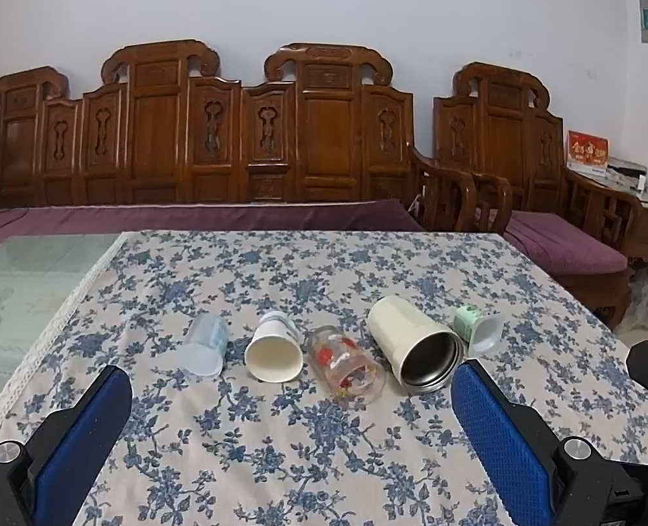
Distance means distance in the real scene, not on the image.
Q1. Between pixel <567, 20> and pixel <541, 109>, what's the distance? Roughly is fine.
A1. 550 mm

Q2. Estimate the camera's range to pixel <257, 497>. Roughly is fine.
A2. 329 mm

Q3. If you stretched a string from pixel <420, 292> straight to pixel <257, 497>, how long would it be? Roughly is fine.
A3. 486 mm

Q4. What's the range from the camera to pixel <612, 428>? Roughly is fine.
A4. 396 mm

Q5. Which is farther from the spot the photo was taken from, pixel <567, 20> or pixel <291, 352>?
A5. Pixel <567, 20>

